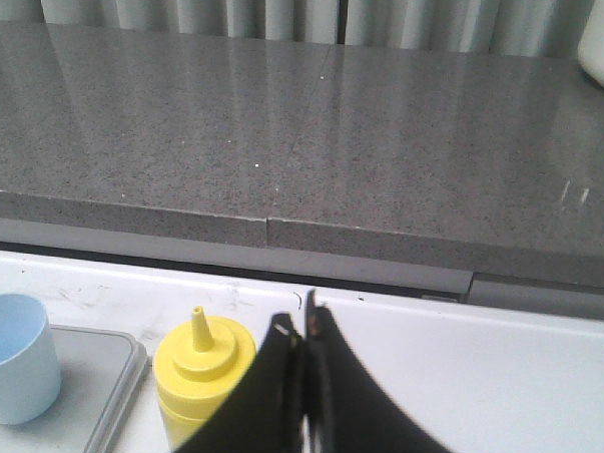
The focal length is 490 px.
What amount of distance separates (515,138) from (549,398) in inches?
14.58

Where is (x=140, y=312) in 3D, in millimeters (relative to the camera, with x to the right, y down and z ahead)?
(-177, 94, 542)

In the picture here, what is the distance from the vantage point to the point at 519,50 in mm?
1034

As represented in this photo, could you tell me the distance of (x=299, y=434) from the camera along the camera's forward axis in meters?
0.088

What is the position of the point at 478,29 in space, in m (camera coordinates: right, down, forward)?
(0.358, -0.400, 1.007)

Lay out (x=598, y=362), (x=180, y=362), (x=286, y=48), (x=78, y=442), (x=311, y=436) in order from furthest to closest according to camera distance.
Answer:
(x=286, y=48) → (x=598, y=362) → (x=78, y=442) → (x=180, y=362) → (x=311, y=436)

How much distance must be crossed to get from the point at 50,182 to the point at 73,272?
10.8cm

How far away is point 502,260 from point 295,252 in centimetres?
21.7

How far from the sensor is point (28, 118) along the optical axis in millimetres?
697

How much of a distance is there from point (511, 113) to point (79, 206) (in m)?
0.629

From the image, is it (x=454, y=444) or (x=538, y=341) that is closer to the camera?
(x=454, y=444)

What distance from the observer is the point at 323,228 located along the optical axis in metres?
0.525

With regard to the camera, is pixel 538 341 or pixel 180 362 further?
pixel 538 341

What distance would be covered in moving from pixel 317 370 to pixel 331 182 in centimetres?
51.1

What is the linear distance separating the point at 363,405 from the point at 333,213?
1.532 ft

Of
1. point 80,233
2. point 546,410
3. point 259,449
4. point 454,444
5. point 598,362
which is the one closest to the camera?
point 259,449

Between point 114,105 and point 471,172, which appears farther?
point 114,105

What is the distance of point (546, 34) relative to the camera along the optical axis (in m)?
0.996

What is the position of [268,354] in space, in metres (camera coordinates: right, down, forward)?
(-0.006, 0.024, 0.092)

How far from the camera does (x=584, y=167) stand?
63.7 cm

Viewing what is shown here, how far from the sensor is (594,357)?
0.511 m

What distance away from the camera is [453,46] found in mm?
1041

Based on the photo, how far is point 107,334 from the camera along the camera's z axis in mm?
465
